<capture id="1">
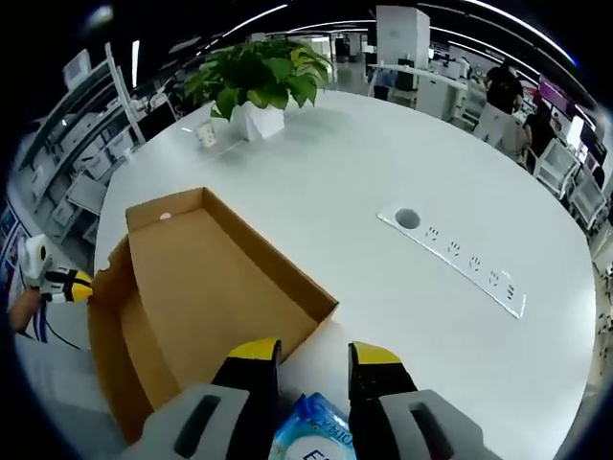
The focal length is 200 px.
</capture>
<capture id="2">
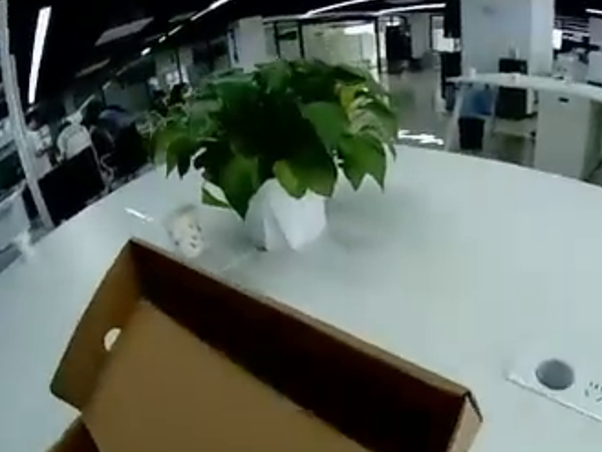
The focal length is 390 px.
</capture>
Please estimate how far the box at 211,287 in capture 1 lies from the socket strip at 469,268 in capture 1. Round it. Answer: It's about 35 centimeters.
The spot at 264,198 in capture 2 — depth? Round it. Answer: Depth: 58 centimeters.
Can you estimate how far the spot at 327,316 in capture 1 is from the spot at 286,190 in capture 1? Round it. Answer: The distance is about 24 centimeters.
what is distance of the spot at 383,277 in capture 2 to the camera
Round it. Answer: 51 centimeters.
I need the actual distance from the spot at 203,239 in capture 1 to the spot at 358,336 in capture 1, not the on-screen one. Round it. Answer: Somewhere around 25 centimeters.
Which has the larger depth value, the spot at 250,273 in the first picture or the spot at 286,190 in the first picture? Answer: The spot at 286,190 in the first picture sits farther back.
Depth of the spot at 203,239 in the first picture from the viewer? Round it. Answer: Maybe 26 centimeters.
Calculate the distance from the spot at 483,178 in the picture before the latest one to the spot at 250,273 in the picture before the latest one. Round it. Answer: Roughly 54 centimeters in a straight line.
